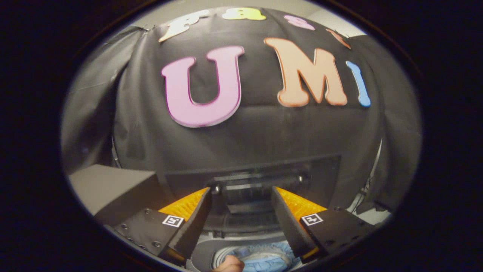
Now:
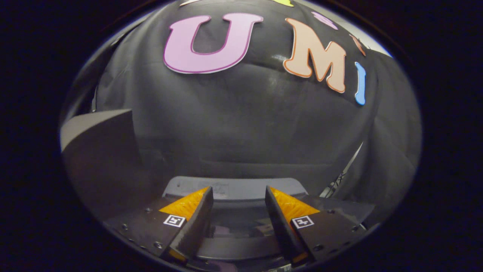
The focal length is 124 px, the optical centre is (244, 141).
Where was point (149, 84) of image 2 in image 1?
[162, 138]
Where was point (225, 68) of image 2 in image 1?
[227, 117]
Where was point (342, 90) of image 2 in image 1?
[344, 101]
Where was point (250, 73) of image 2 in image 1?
[249, 115]
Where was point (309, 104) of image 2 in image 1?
[316, 129]
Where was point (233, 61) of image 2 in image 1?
[232, 108]
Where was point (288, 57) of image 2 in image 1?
[281, 88]
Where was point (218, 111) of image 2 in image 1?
[232, 157]
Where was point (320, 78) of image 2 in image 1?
[319, 99]
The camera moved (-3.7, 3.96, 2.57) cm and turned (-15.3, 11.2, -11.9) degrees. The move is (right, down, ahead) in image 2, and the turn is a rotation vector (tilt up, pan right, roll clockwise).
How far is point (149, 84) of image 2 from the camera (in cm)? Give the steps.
Same point in image 1: (162, 138)
Lens distortion: too large to triangulate
Depth: about 26.4 cm
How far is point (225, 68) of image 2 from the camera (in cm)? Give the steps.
Same point in image 1: (227, 117)
Lens distortion: too large to triangulate
Depth: about 27.5 cm
